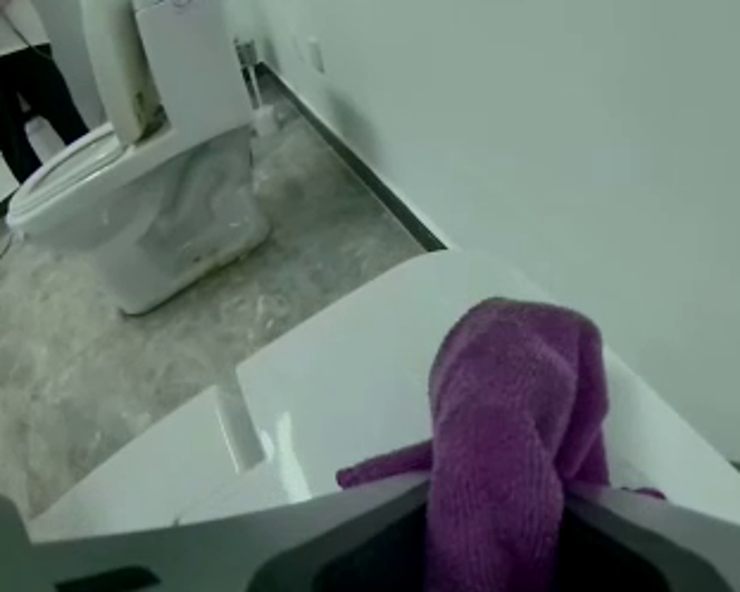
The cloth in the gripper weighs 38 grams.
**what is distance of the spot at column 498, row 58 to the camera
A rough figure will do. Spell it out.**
thirty-seven centimetres

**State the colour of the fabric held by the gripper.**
Purple

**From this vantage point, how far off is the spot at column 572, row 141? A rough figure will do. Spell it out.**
thirty-three centimetres

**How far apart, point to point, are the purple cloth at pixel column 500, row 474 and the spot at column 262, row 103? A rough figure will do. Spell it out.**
two hundred seventeen centimetres

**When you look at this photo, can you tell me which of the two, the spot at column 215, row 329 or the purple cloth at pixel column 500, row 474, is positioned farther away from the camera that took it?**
the spot at column 215, row 329

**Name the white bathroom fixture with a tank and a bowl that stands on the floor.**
A toilet

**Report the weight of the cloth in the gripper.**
The cloth in the gripper weighs 38 grams.

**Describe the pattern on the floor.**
The floor has a mottled, cloudy pattern in shades of grey.

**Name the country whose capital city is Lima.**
Lima is the capital city of Peru.

